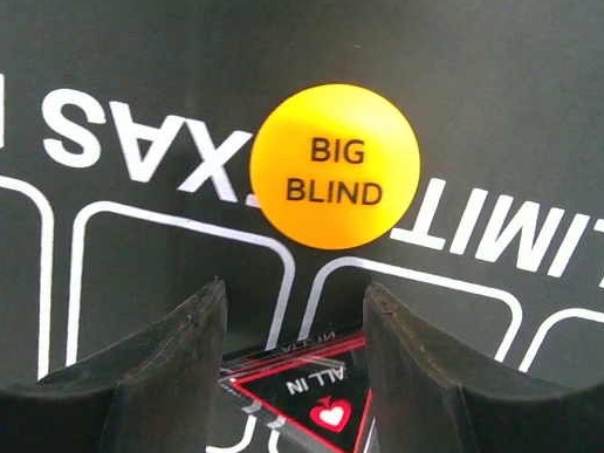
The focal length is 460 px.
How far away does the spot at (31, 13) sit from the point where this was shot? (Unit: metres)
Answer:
Close to 0.12 metres.
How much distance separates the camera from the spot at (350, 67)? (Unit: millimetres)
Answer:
127 millimetres.
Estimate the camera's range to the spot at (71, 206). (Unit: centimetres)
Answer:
That's 14 centimetres.
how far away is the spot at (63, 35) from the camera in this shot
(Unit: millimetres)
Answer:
125 millimetres.
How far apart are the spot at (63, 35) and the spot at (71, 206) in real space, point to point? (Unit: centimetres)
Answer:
approx 5 centimetres
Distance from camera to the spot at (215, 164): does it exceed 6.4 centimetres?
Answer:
yes
